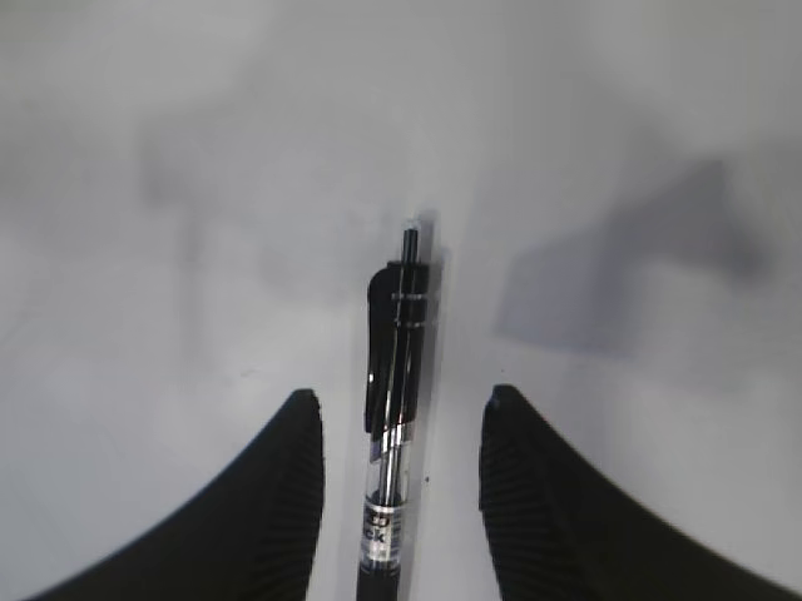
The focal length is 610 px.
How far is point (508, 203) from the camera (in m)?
0.162
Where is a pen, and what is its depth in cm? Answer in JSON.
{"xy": [396, 291], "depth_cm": 16.1}
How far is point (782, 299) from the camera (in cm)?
15.1
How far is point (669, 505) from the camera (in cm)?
16.0
